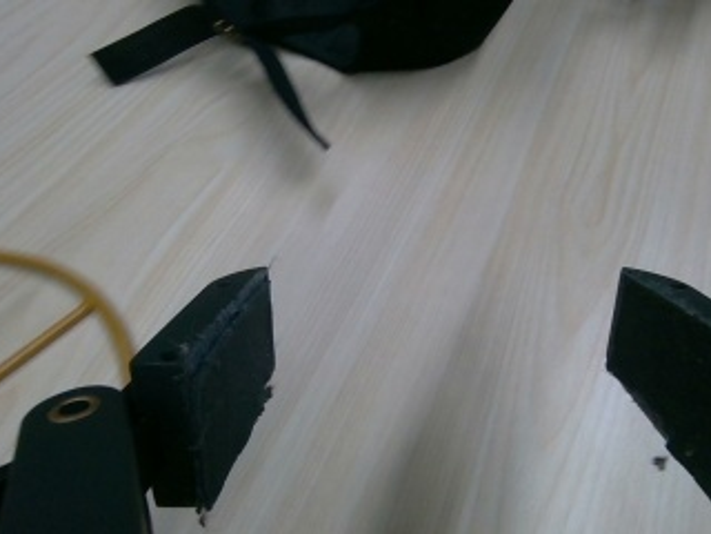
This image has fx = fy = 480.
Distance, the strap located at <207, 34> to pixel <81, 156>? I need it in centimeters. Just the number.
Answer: 9.5
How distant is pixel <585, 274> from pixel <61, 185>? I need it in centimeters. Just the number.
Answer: 22.4
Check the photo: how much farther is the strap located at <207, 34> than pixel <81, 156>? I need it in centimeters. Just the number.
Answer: 3.9
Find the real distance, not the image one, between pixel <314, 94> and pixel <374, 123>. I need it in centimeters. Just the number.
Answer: 3.6
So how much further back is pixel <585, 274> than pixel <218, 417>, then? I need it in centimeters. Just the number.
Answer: 11.1
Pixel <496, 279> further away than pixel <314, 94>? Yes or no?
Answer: no
